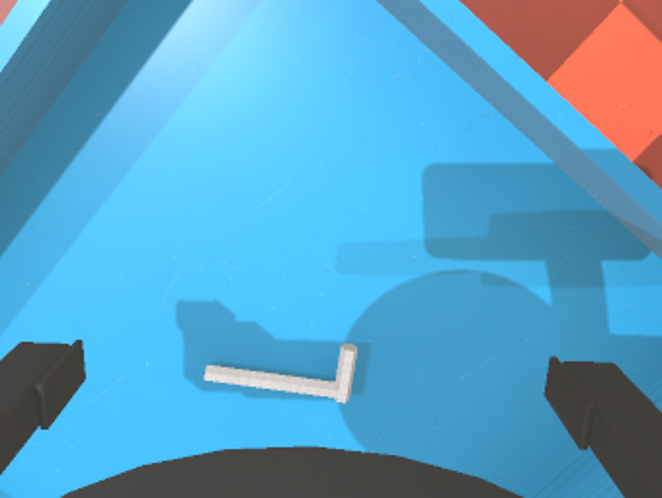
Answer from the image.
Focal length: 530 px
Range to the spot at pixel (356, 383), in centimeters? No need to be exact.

About 17 centimeters

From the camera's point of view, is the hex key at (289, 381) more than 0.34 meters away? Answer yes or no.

No

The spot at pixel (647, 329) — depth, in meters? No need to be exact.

About 0.17 meters

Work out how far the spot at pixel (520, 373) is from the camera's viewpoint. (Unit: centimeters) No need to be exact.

About 17 centimeters

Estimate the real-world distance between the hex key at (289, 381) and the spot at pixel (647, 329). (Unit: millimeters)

About 110 millimeters

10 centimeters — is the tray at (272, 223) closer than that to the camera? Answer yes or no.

No

